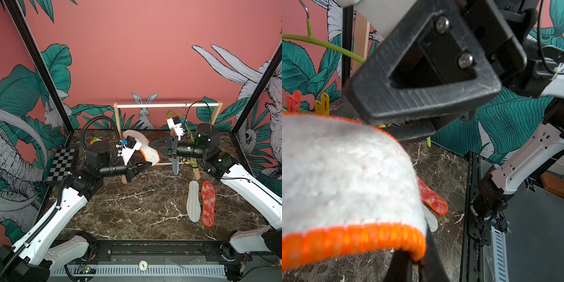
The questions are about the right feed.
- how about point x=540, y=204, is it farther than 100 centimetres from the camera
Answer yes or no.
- no
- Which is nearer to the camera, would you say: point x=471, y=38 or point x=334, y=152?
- point x=334, y=152
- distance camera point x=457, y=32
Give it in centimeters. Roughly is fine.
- approximately 8 centimetres
